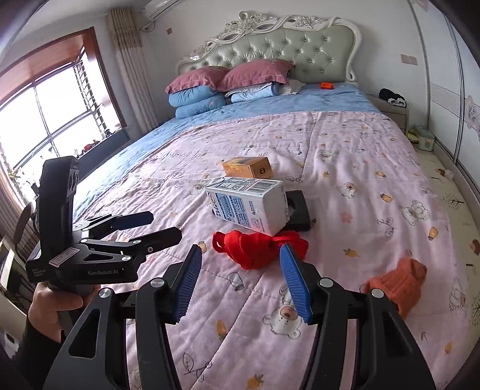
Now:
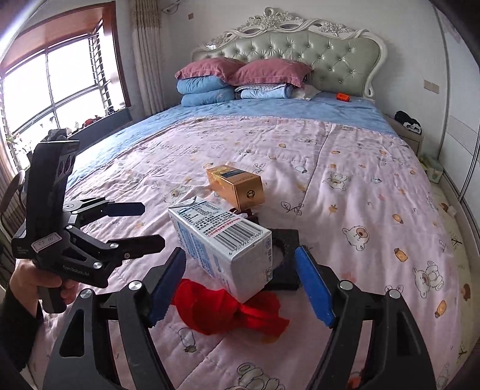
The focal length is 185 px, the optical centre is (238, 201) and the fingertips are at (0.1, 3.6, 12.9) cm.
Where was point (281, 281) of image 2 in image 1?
[296, 222]
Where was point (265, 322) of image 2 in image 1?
[293, 244]
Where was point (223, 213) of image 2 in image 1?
[249, 179]
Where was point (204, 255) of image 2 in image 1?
[240, 209]
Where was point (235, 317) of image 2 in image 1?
[270, 249]
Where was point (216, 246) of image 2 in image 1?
[250, 194]
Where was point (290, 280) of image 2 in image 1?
[304, 221]
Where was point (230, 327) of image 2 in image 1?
[267, 261]
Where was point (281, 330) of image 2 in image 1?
[305, 250]
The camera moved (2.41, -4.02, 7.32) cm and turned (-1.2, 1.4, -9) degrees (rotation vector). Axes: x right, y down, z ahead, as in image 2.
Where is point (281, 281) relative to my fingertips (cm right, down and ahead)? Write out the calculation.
In image 1: (296, 222)
Lens distortion: too large to triangulate
Depth by eye ≈ 15.5 cm
Right of the camera ≈ 3.9 cm
Down from the camera ≈ 7.3 cm
Offset = (right, down, depth) - fingertips = (3.9, 7.3, 15.5) - (0.1, 3.6, 12.9) = (3.8, 3.7, 2.6) cm
If I closed now, would that point be between the fingertips? no
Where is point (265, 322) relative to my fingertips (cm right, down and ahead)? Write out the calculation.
In image 1: (293, 244)
Lens distortion: too large to triangulate
Depth by eye ≈ 11.3 cm
Right of the camera ≈ 2.0 cm
Down from the camera ≈ 8.8 cm
Offset = (right, down, depth) - fingertips = (2.0, 8.8, 11.3) - (0.1, 3.6, 12.9) = (1.9, 5.2, -1.6) cm
If I closed now, would that point be between the fingertips? no
